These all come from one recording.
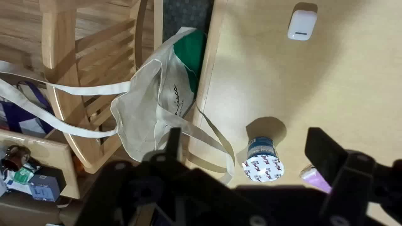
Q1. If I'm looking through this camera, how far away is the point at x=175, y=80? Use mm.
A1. 605 mm.

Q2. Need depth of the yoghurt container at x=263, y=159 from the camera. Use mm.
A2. 547 mm.

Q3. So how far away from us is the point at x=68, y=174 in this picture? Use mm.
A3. 1424 mm.

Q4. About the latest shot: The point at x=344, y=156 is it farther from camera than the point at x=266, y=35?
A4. No.

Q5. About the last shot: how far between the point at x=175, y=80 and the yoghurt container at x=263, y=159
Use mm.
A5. 299 mm.

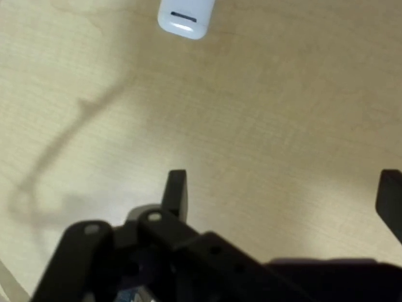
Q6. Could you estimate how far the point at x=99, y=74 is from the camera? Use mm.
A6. 326 mm.

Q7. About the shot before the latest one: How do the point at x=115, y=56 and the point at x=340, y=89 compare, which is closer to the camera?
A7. The point at x=340, y=89.

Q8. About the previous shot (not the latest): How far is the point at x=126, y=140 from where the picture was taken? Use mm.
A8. 691 mm.

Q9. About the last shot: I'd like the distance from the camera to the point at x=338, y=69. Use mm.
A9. 327 mm.

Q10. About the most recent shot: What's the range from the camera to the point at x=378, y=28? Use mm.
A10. 316 mm.

